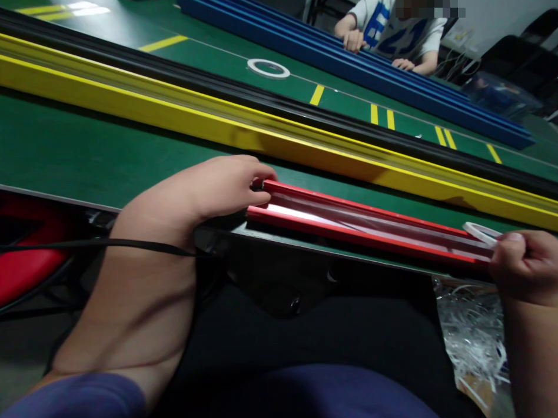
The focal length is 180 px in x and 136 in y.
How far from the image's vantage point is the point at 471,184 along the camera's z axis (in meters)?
0.289

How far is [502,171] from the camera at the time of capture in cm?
36.3

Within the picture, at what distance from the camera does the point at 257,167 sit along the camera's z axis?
220 millimetres

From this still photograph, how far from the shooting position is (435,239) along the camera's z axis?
27.0 centimetres

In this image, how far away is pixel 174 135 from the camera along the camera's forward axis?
0.318 metres

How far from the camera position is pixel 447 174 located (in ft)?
0.957

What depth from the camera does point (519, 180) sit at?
347mm

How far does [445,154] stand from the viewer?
350 millimetres

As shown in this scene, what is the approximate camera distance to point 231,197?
7.82 inches
